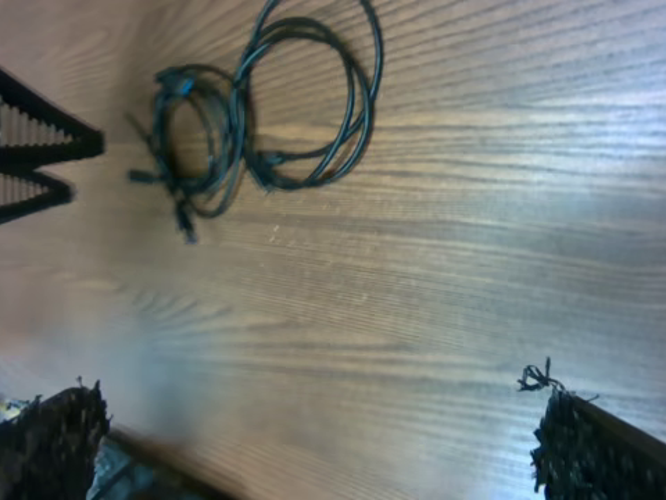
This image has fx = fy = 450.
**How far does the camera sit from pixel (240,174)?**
0.397 m

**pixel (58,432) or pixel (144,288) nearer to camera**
Pixel (58,432)

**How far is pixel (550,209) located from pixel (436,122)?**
0.089 m

